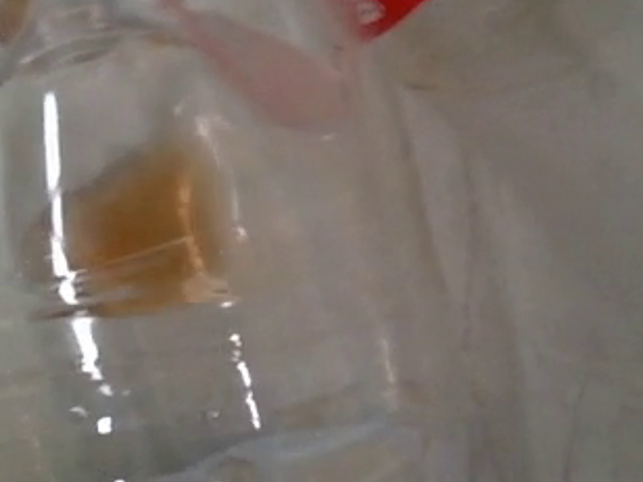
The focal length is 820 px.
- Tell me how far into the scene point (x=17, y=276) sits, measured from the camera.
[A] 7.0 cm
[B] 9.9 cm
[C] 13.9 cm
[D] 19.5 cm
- [B] 9.9 cm
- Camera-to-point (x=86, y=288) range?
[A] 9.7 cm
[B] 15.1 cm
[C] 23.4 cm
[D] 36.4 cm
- [A] 9.7 cm
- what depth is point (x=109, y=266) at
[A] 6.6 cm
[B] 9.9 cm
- [B] 9.9 cm
